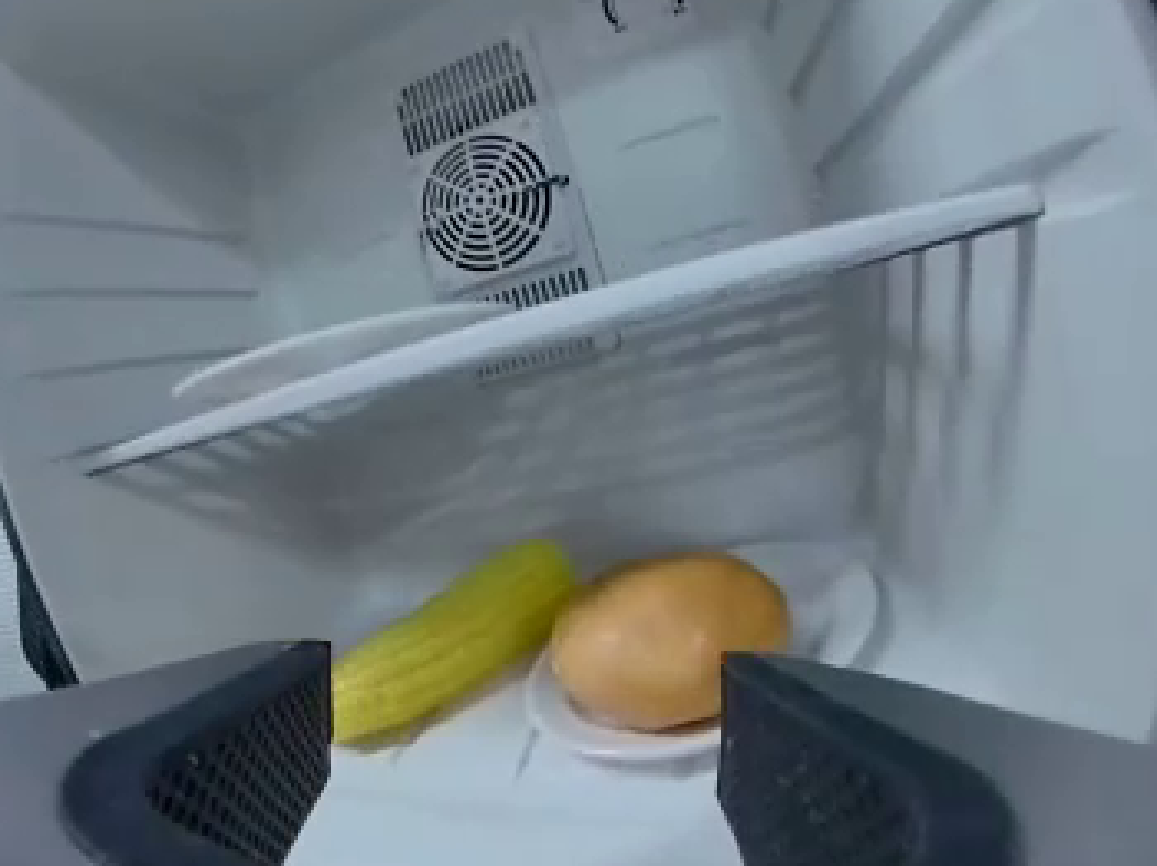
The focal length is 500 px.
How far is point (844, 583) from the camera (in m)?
0.203
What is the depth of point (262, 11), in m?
0.217
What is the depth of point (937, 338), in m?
0.136
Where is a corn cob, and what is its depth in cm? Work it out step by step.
Position in the image: (490, 616)
Edge pixels: (424, 606), (476, 687)
Size in the image = sqrt((476 - 424)**2 + (687 - 606)**2) = 96 px
True size ~ 4.8 cm
Distance = focal length * true size / size in the image = 500 * 4.8 / 96 = 25.0 cm
